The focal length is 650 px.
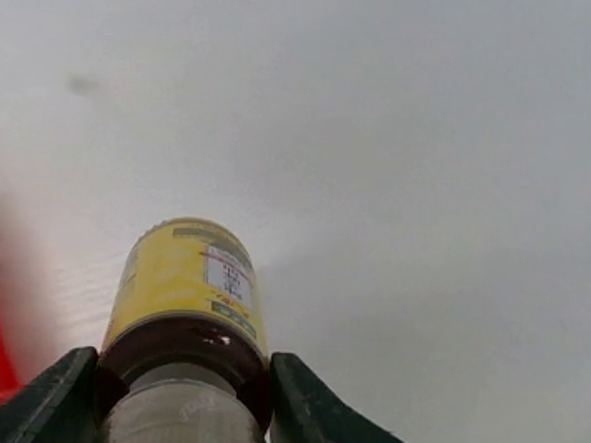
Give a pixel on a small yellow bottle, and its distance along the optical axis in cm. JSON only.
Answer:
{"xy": [183, 287], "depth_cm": 14.1}

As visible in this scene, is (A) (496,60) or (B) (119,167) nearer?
(B) (119,167)

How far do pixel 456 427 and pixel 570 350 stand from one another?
76 mm

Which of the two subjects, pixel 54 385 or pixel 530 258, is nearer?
pixel 54 385

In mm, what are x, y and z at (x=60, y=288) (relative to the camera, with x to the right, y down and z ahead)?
(-134, 38, 356)

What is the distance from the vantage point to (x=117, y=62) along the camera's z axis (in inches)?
14.85

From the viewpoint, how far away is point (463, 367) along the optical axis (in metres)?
0.368

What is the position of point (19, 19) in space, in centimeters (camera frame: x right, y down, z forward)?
(-16.2, -11.9, 37.6)

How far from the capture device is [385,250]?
0.374 meters

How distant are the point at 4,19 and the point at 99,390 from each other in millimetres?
321

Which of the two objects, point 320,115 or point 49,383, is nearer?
point 49,383

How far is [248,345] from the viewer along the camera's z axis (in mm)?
128

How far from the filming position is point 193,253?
0.162m

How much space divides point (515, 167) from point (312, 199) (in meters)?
0.115

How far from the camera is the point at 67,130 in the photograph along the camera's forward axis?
1.212 ft

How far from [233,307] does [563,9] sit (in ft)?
1.105

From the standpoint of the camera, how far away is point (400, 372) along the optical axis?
1.198 feet

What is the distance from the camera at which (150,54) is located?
0.379 metres
